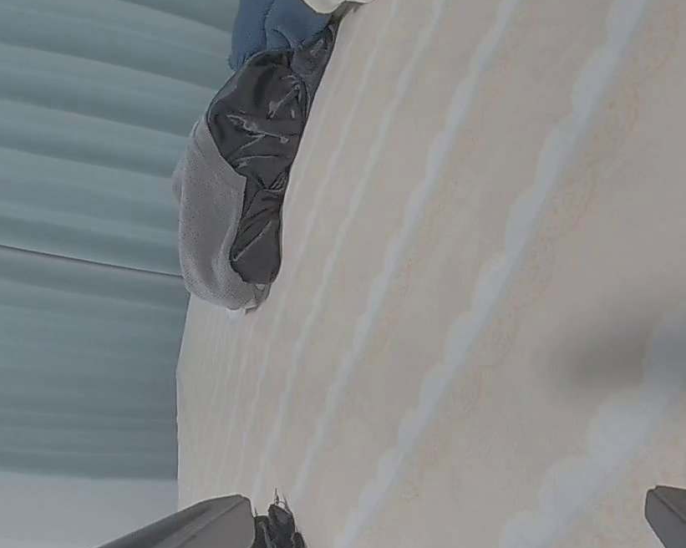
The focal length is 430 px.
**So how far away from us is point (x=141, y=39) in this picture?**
1358mm.

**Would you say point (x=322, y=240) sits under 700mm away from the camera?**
Yes.

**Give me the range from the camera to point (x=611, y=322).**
110mm.

